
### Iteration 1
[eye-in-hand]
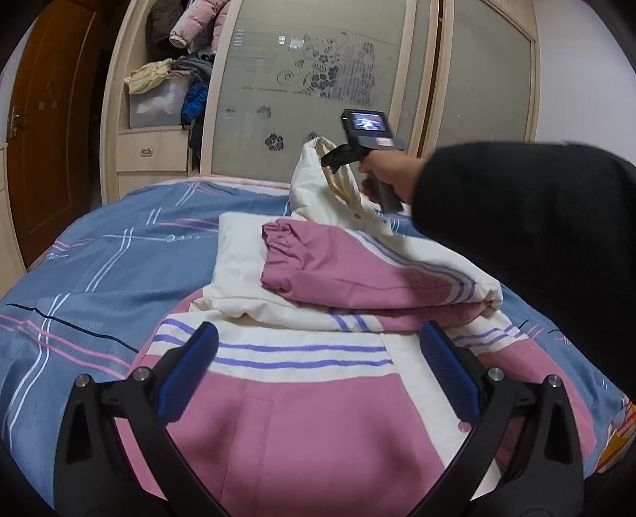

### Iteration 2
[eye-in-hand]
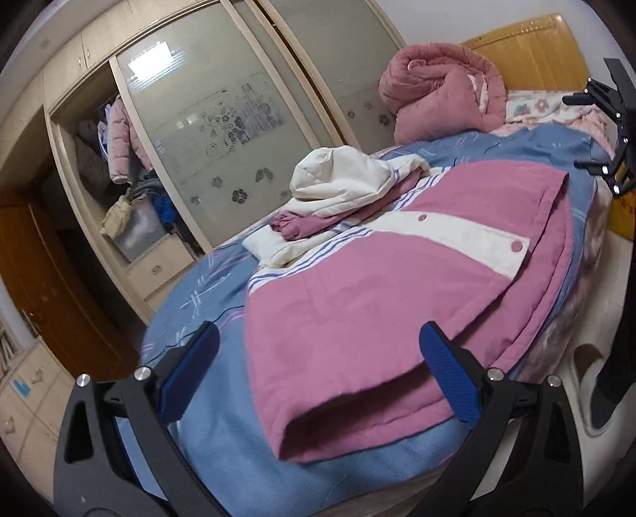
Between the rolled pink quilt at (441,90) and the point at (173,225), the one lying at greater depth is the point at (173,225).
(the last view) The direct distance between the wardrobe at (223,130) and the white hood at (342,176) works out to 91.5 cm.
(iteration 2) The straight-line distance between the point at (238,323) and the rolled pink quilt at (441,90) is 115.2 cm.
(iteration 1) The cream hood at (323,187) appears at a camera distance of 51.8 cm.
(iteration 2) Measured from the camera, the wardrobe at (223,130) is 107.9 cm away.
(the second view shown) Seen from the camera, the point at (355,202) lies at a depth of 45.4 cm.
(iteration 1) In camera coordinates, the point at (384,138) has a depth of 33.4 cm.
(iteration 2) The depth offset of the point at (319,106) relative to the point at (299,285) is 89.5 cm.
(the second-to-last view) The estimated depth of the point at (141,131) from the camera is 82.8 cm.
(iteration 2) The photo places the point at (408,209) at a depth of 41.0 cm.
